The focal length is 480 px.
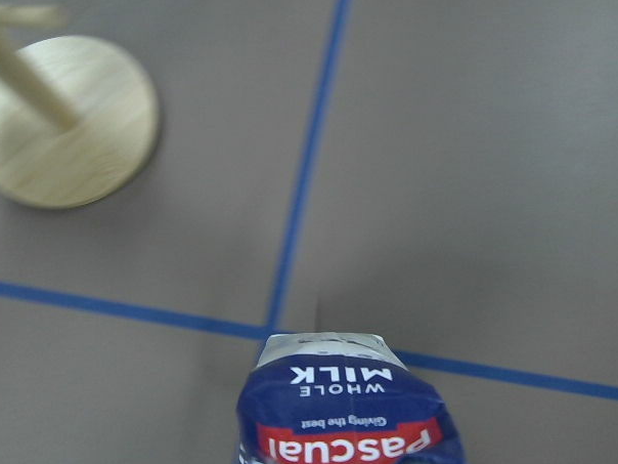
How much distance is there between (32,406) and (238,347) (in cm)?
14.8

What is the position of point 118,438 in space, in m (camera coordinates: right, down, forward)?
(-0.134, 0.145, 0.332)

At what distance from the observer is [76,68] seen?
0.355 meters

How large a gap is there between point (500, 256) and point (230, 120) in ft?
0.773

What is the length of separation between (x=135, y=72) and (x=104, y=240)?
12.7 cm

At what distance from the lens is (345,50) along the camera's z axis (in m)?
0.385

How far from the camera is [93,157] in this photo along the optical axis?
0.347 m

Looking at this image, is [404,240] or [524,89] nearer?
[404,240]

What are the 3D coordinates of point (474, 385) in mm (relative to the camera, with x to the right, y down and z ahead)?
(124, 116, 355)

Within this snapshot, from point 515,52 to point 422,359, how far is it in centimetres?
26.2

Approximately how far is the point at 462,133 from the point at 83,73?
0.966 ft

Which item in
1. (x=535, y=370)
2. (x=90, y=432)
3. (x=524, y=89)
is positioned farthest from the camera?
(x=524, y=89)

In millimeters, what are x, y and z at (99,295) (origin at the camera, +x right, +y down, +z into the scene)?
(-151, 46, 345)

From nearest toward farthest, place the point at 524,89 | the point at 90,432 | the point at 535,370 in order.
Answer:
the point at 90,432, the point at 535,370, the point at 524,89

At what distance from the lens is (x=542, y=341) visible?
0.364 metres

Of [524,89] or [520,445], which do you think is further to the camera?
[524,89]

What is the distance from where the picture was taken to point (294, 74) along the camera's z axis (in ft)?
1.244

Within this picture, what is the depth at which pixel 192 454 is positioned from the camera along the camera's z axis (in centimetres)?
33.4

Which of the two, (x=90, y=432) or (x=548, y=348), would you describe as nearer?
(x=90, y=432)

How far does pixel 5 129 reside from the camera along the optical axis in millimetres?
345

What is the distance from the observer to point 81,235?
13.78 inches

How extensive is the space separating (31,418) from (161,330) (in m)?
0.106

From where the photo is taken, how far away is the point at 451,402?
0.353m
